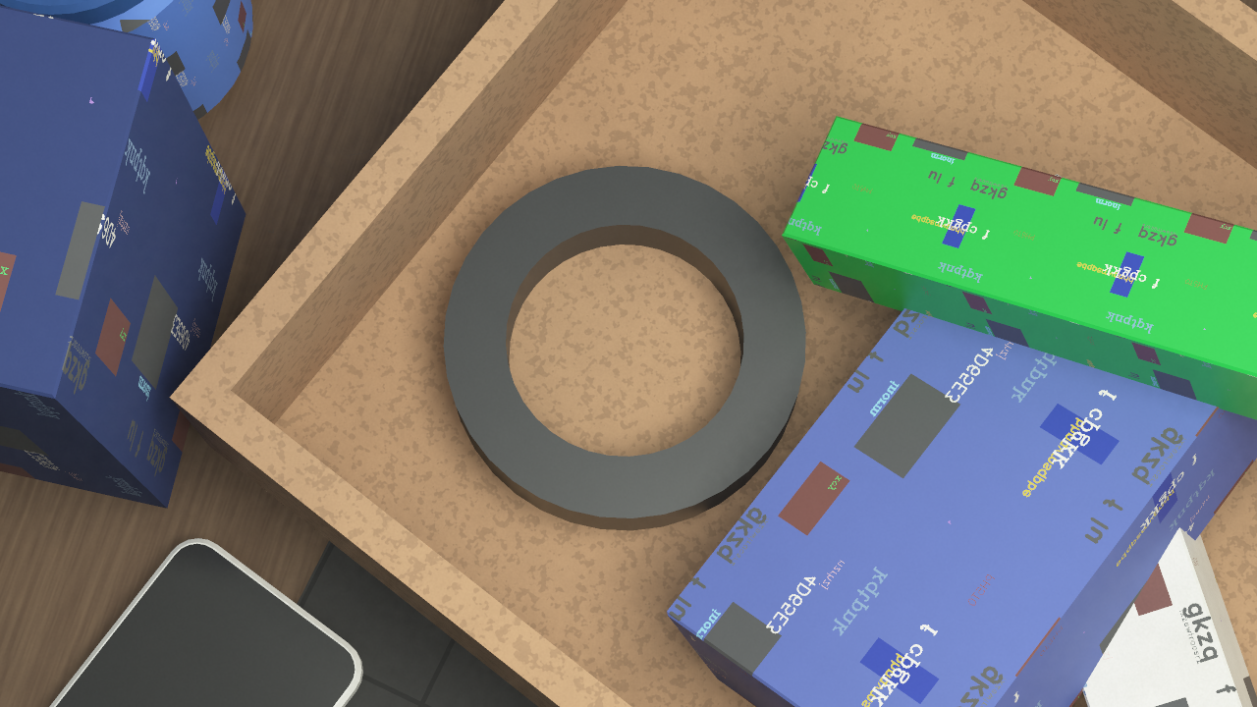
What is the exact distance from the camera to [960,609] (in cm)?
75.4

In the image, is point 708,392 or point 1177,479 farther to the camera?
point 708,392

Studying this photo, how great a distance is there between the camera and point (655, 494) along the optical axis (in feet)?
2.69

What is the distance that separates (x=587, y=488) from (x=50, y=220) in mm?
206

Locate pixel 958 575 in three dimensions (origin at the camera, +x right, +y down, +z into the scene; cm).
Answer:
(9.6, 6.5, 75.8)

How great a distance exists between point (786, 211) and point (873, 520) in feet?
0.45

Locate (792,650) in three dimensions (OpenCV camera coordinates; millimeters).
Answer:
(48, 87, 763)

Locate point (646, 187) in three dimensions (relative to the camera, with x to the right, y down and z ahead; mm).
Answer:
(6, -54, 844)

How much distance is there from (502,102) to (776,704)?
0.686 ft

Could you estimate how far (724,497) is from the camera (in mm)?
838

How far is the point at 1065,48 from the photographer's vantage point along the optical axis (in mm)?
880

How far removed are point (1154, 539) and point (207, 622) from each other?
0.971 feet

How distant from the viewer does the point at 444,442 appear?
0.85m

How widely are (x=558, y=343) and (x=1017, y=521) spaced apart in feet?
0.57

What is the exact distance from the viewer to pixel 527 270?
0.84 metres

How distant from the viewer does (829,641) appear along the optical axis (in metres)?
0.76

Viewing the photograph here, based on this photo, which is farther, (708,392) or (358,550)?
(708,392)

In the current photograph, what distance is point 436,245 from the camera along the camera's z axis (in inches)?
34.03

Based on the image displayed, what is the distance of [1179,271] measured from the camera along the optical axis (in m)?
0.74

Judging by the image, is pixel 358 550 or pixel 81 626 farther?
pixel 81 626

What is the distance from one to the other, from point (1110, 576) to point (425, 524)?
0.728 ft
